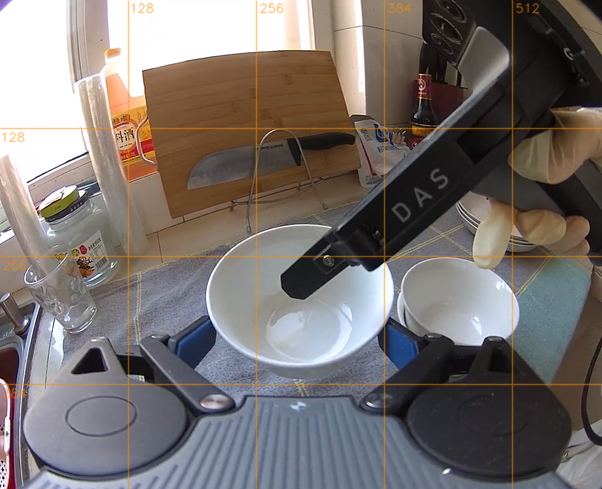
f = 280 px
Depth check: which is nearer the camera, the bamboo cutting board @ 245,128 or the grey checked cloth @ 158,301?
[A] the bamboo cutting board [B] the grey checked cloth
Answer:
B
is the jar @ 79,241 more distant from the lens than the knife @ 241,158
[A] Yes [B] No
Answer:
B
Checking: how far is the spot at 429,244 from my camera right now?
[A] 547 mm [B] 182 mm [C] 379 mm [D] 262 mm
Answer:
C
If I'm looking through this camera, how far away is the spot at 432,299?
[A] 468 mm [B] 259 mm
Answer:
B
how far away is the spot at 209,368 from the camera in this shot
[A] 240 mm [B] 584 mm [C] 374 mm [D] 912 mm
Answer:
A
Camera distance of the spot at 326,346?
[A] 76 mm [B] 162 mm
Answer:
B
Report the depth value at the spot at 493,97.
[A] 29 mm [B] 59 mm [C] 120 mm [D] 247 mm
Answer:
B
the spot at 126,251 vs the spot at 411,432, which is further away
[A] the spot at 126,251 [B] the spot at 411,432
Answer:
A
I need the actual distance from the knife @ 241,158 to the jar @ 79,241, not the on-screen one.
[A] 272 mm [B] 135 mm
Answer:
A
